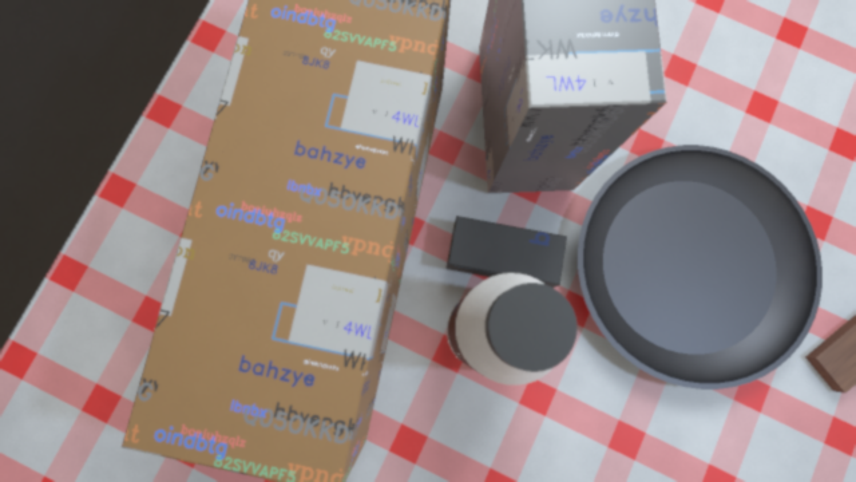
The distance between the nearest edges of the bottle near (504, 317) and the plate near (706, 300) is 33 mm.
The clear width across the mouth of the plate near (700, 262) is 132 mm.
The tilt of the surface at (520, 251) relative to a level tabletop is 0°.
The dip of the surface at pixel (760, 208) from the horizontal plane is 29°.
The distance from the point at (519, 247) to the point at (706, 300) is 117 mm.
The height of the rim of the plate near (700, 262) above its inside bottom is 13 mm.
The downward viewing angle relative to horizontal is 81°.
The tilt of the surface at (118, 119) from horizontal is 90°.
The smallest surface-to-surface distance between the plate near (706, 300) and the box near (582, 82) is 10 mm.
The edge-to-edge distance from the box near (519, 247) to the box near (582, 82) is 22 mm.
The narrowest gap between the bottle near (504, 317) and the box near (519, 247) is 8 mm.
